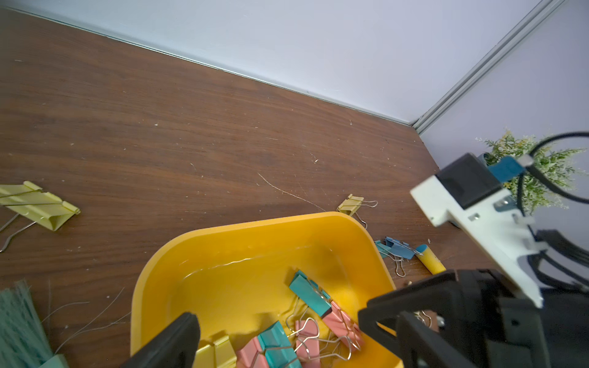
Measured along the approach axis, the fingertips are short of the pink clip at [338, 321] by 0.097 m.
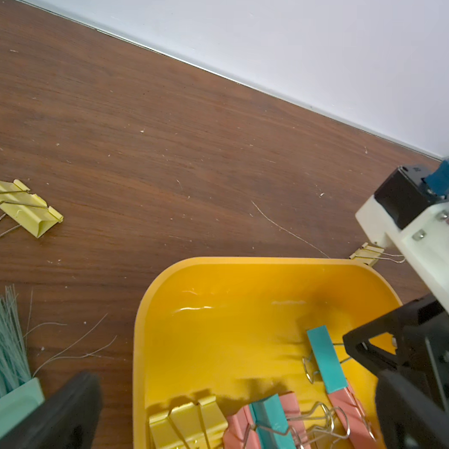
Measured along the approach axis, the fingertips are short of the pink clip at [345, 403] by 0.097 m.
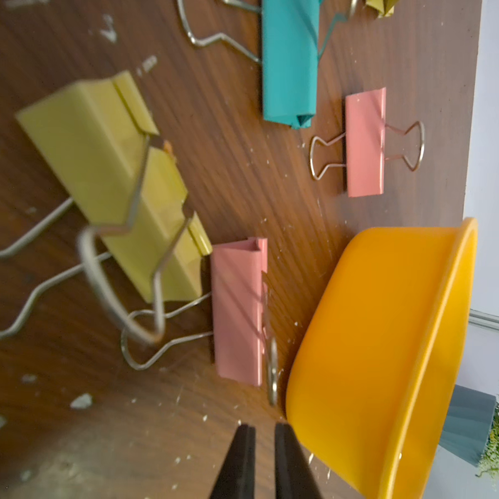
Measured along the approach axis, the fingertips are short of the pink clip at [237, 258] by 0.029 m.
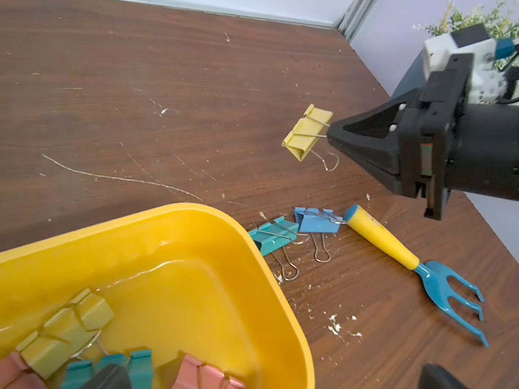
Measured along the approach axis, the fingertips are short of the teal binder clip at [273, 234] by 0.189 m.
